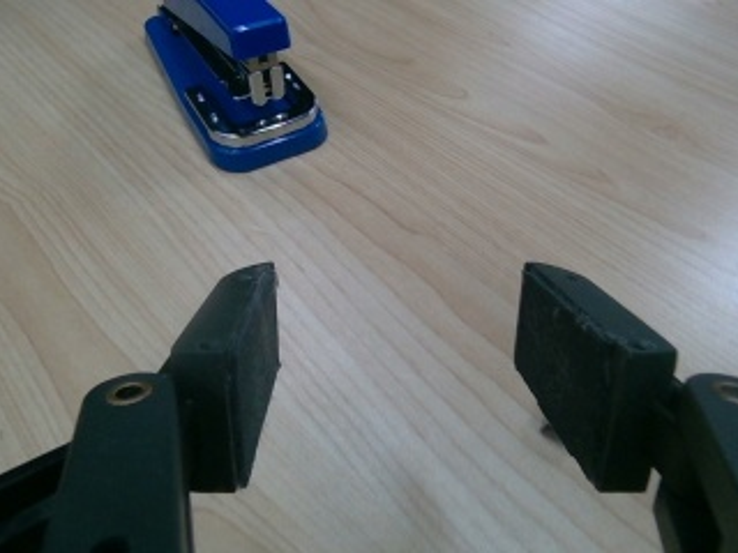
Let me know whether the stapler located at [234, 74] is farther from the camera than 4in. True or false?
true
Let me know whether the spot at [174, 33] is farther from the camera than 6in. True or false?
true
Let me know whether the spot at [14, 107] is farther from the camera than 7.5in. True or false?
true
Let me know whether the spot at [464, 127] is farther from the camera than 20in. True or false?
false
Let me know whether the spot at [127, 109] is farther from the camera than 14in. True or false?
false
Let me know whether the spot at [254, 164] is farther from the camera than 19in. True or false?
false
